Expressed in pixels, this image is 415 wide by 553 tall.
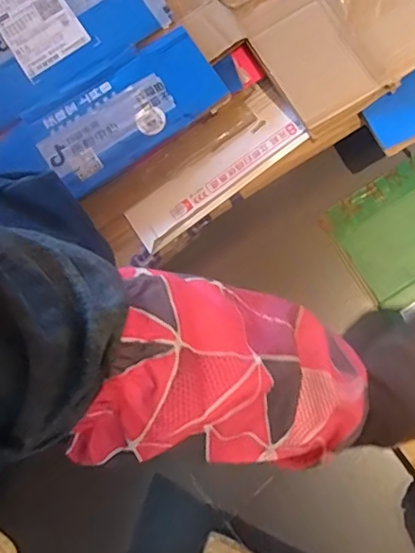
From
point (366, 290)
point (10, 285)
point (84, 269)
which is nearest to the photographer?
point (10, 285)

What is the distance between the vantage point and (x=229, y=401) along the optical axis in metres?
0.31

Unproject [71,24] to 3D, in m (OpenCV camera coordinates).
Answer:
(-0.144, -0.268, 0.560)

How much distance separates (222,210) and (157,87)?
5.55 inches

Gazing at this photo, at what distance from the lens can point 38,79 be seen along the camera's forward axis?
558 mm

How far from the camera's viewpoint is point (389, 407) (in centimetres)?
43.9

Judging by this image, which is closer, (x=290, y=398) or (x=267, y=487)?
(x=290, y=398)

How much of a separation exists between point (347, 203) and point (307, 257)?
0.08m

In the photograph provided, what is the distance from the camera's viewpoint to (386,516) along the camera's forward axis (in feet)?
1.85

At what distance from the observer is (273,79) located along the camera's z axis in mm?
558

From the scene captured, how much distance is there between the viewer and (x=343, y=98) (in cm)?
52.8

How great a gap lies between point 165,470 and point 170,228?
257mm

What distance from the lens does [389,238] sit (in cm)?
60.0

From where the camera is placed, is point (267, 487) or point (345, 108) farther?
point (267, 487)

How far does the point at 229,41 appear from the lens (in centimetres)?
55.4

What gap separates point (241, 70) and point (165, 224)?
18.5 centimetres

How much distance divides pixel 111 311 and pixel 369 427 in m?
0.27

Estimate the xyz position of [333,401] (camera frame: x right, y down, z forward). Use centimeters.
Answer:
(8.5, 8.1, 37.0)

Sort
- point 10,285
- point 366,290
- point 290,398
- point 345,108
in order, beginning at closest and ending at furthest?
point 10,285 < point 290,398 < point 345,108 < point 366,290

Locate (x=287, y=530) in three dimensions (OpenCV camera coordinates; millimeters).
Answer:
(83, 252, 580)

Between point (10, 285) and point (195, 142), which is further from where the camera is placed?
point (195, 142)

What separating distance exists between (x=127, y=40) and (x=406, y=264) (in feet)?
1.26

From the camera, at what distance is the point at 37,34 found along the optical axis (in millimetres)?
563
